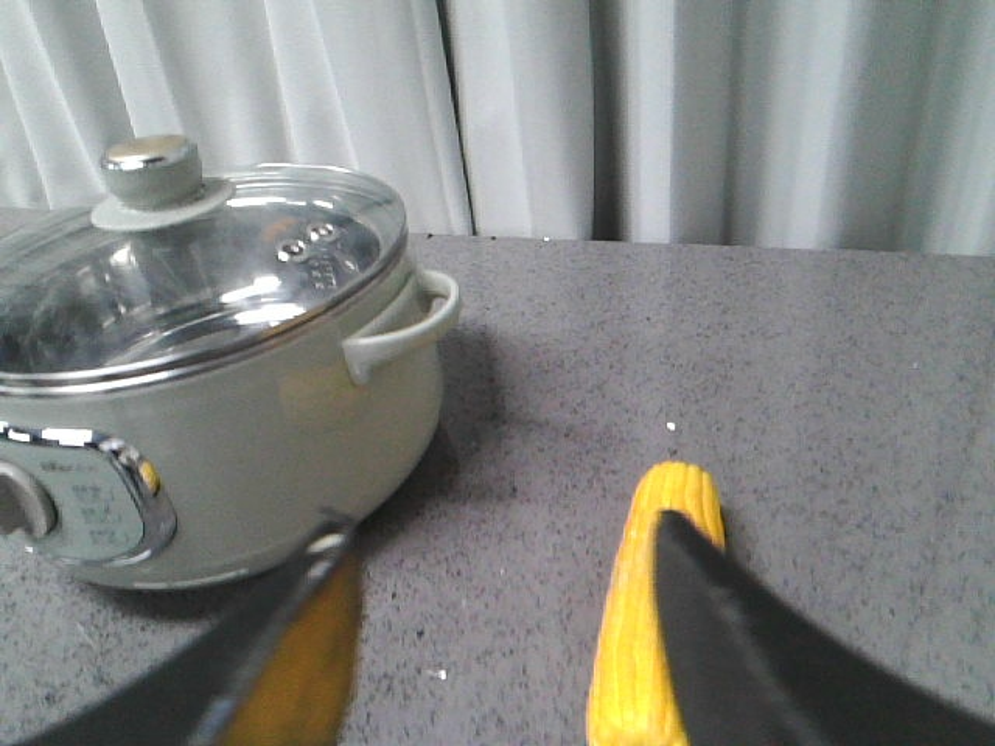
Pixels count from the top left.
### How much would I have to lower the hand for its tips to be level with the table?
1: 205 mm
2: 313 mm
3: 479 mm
1: 205 mm

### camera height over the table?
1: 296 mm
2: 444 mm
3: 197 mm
1: 296 mm

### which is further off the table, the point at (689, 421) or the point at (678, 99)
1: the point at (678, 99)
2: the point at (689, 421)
1: the point at (678, 99)

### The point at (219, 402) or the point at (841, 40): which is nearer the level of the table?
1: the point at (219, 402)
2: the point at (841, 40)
1: the point at (219, 402)

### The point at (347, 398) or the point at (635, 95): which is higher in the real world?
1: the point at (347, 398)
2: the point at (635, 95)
2: the point at (635, 95)

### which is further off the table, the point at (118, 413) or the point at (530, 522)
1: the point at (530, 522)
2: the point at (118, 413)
2: the point at (118, 413)

